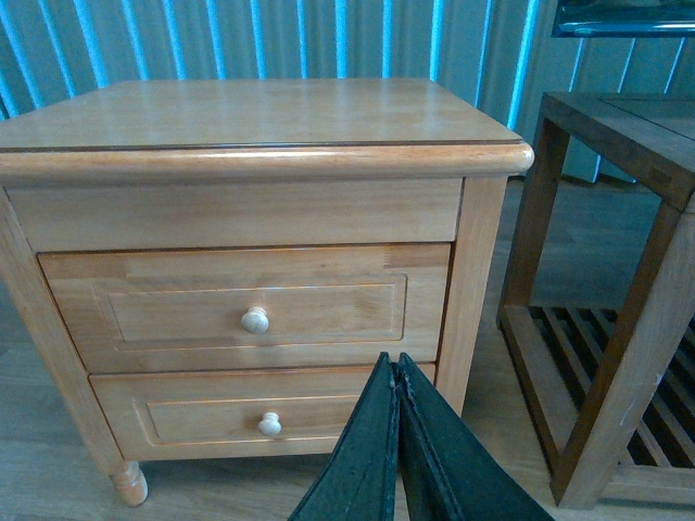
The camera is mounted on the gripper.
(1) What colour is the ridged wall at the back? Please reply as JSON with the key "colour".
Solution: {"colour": "blue"}
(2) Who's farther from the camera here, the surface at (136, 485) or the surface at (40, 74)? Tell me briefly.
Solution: Looks like the surface at (40, 74).
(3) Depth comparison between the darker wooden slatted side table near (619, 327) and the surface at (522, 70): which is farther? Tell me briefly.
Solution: I'd go with the surface at (522, 70).
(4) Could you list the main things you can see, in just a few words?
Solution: Wooden drawer cabinet, slatted wooden table, ridged wall, dark pointed gripper
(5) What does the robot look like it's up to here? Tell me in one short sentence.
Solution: It seems to be facing a wooden cabinet, perhaps about to open a drawer, though nothing is being held or moved yet.
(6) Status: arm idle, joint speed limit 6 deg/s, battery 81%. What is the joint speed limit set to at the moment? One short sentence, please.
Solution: The joint speed limit is set to 6 deg/s.
